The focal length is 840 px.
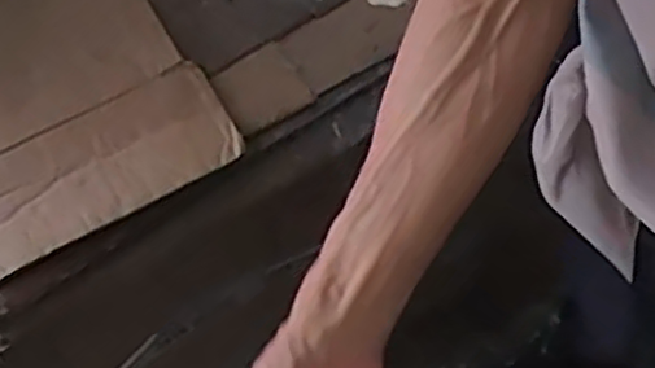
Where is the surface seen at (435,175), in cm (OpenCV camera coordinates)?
(5.9, -0.5, 45.6)

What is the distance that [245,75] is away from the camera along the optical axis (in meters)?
0.797

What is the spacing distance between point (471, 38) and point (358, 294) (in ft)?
0.508

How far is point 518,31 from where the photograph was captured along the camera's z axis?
17.39 inches

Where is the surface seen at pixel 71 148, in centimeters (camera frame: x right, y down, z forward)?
(-22.4, -3.2, 77.5)

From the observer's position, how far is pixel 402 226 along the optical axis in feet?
1.517

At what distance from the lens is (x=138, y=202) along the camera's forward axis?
737mm

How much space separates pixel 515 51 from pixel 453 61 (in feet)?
0.112

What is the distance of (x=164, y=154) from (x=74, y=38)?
0.162m

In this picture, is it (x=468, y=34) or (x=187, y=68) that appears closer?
(x=468, y=34)

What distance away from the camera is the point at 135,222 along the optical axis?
73.7cm

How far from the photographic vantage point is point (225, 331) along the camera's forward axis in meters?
0.901

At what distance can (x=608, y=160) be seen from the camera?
413 millimetres

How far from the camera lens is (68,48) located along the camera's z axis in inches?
32.26

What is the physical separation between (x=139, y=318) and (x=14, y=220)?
0.467 feet

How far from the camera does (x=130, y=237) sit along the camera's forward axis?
2.432 ft

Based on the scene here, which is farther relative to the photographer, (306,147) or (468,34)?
(306,147)

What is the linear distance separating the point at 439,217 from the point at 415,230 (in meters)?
0.015

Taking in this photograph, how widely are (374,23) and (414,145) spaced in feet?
1.308

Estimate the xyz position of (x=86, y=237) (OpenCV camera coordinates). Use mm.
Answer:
(-198, 45, 728)
